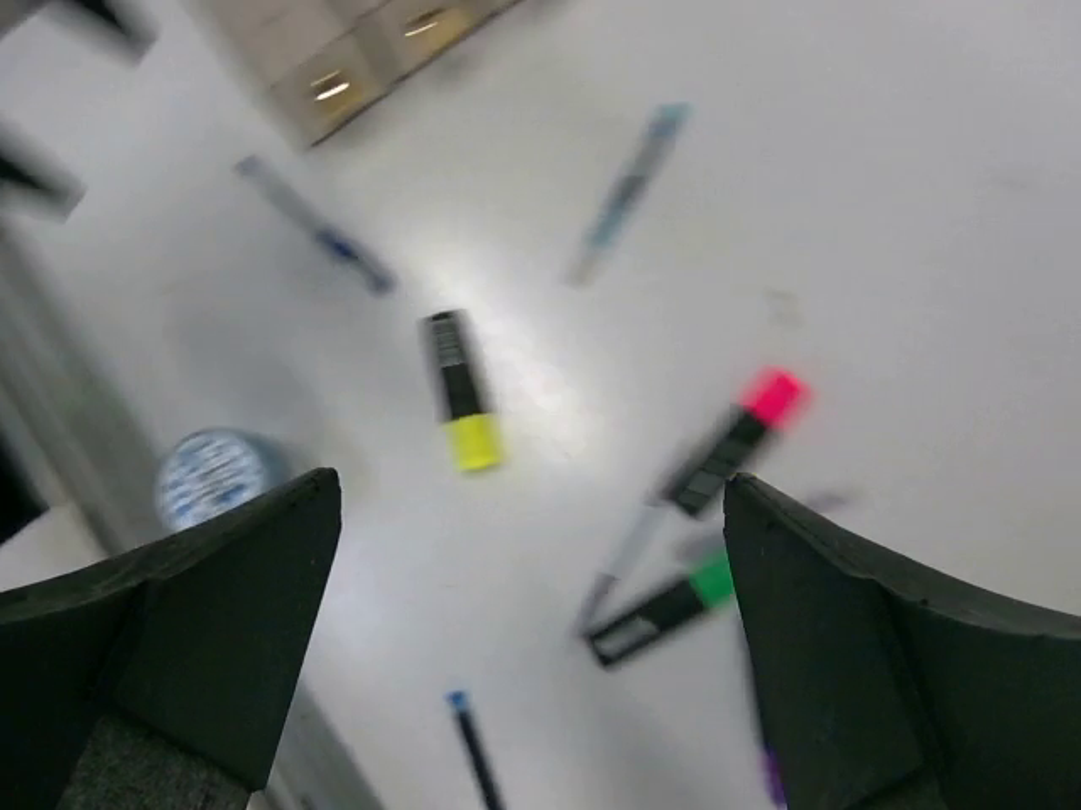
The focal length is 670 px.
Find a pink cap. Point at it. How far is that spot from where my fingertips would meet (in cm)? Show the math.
Where the fingertips would meet: pixel (529, 485), depth ≈ 14.9 cm
Pink cap: pixel (774, 392), depth ≈ 40.4 cm
Ahead = object depth - fingertip depth = 40.4 - 14.9 = 25.5 cm
Right of the fingertips ≈ 13.9 cm
Down from the fingertips ≈ -2.4 cm
Straight-line distance = sqrt(ahead^2 + right^2 + down^2) = sqrt(25.5^2 + 13.9^2 + (-2.4)^2) = 29.1 cm
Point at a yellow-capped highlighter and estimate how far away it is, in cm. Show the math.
Location: (470, 426)
Edges: (442, 312), (481, 467)
Apparent span = sqrt((481 - 442)^2 + (467 - 312)^2) = 160 px
Physical span ≈ 10.6 cm
Distance = focal length * physical span / apparent span = 670 * 10.6 / 160 = 44.4 cm
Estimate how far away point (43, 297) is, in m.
0.478
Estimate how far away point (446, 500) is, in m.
0.425
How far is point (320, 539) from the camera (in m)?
0.136
